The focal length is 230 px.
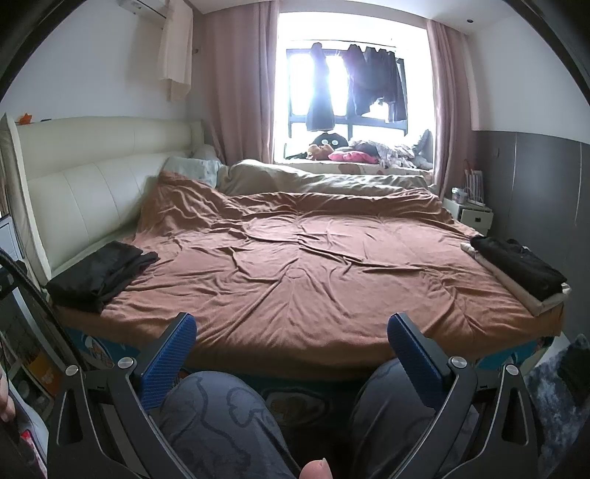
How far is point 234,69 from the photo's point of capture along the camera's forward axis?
1.44 m

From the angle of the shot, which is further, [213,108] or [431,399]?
[213,108]

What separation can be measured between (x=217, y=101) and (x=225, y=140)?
379 mm

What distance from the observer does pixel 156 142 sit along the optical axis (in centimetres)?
120.5

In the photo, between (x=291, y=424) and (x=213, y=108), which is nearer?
(x=291, y=424)

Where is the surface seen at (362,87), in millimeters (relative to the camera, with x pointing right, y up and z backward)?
(734, 1604, -1785)

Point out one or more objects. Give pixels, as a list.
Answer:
- cream headboard [92,176]
- window [353,88]
- nightstand [471,214]
- rust-brown duvet [302,258]
- beige duvet [313,176]

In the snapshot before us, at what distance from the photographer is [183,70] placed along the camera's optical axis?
1.15 meters

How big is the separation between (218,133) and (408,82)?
2059 millimetres

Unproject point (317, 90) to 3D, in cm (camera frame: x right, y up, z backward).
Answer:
(28.2, 155.5, -186.3)

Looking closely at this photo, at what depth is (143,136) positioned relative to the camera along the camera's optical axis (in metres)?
1.07

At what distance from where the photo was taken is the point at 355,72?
1.73 m

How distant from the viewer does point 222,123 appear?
64.52 inches

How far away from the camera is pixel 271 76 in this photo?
147.7 cm

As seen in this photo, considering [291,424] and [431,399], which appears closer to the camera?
[431,399]

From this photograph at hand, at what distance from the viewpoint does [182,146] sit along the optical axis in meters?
1.52

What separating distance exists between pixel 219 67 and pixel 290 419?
2222 mm

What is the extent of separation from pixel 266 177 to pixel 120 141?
890mm
